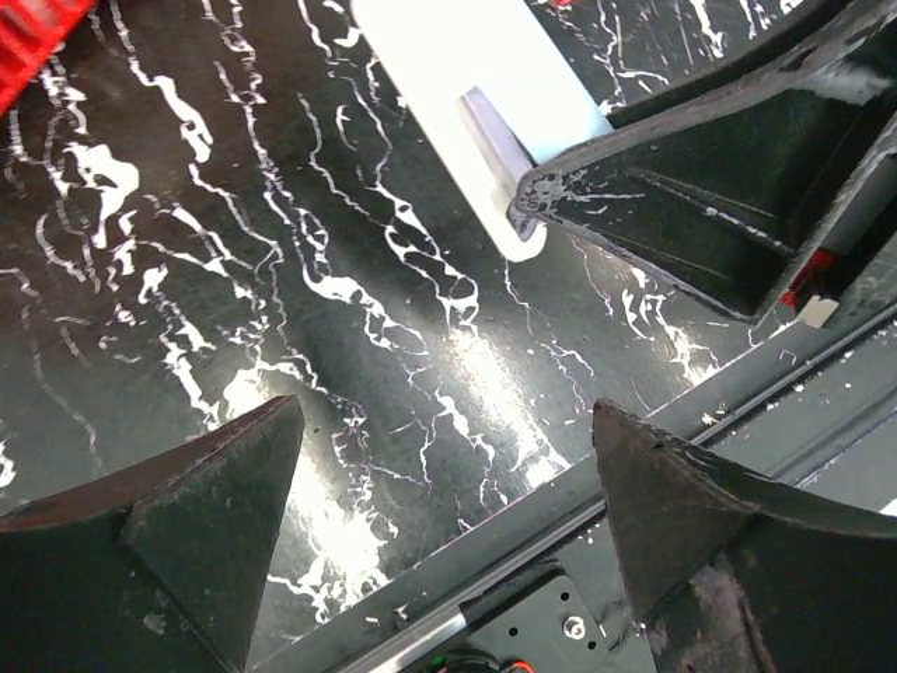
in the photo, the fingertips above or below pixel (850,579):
Above.
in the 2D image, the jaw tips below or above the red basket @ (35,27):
Below.
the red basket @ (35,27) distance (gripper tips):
11 in.
